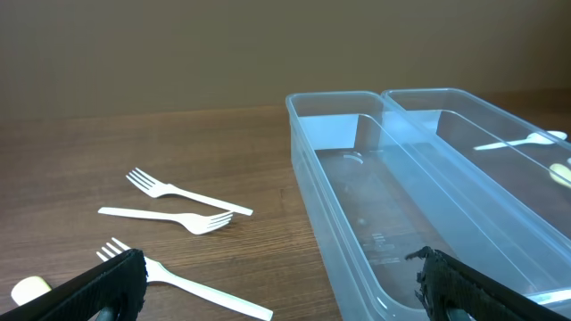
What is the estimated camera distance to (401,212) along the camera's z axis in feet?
1.13

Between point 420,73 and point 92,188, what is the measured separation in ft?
2.14

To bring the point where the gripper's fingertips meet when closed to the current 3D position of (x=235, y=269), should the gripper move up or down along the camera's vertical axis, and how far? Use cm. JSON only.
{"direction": "down", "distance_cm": 7.0}

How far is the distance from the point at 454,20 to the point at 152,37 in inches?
23.03

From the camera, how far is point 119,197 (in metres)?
0.36

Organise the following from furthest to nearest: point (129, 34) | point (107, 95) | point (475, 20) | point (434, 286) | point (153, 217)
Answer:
point (475, 20)
point (107, 95)
point (129, 34)
point (153, 217)
point (434, 286)

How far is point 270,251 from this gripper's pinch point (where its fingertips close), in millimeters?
209

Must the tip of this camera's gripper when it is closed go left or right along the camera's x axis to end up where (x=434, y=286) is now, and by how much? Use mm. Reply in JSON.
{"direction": "right", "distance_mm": 46}

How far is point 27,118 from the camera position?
0.53 metres

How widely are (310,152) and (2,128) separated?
57.6 cm

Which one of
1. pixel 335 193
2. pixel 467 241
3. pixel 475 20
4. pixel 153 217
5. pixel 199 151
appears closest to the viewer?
pixel 467 241

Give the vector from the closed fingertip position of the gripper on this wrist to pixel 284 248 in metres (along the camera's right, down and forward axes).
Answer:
(-0.002, 0.056, 0.203)

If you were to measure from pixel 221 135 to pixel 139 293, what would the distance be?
0.42 metres

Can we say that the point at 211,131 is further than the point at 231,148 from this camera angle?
Yes

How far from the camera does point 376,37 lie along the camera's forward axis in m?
0.57

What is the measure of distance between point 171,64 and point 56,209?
30.6 cm

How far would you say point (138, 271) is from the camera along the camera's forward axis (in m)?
0.09

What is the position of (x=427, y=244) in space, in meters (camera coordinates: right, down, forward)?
(0.149, 0.088, 0.304)

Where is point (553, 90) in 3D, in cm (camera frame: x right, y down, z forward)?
(66.8, -17.8, 71.8)

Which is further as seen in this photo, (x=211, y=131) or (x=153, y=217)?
(x=211, y=131)

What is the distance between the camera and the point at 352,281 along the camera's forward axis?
7.54 inches

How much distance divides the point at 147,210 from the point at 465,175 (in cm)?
34.2

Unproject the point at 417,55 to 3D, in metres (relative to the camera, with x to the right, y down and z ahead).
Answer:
(0.277, -0.225, 0.613)

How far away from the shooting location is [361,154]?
1.453ft

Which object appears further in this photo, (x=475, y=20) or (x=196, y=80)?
(x=475, y=20)

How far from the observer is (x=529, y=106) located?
0.62 metres

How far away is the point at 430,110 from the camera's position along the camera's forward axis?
432mm
